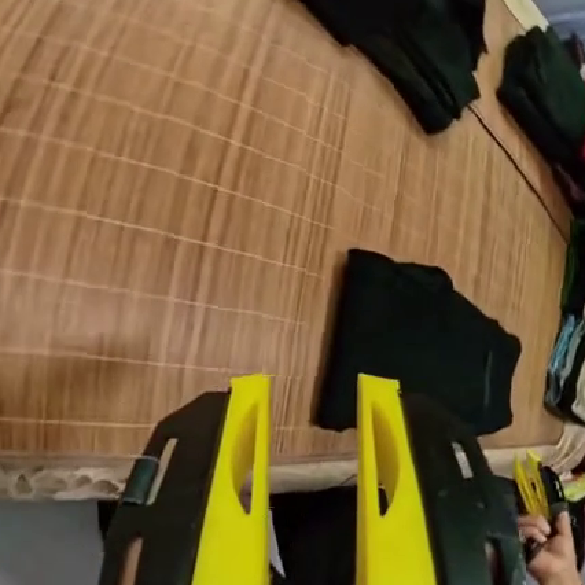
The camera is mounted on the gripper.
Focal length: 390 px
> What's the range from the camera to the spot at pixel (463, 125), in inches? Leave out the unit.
29.2
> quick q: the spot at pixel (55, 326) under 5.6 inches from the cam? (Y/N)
N
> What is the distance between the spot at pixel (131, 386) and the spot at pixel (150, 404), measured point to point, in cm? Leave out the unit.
2.8
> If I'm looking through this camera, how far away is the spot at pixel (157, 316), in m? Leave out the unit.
0.385
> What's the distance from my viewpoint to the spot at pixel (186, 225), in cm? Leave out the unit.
41.4
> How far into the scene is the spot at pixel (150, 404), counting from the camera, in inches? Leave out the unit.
14.6
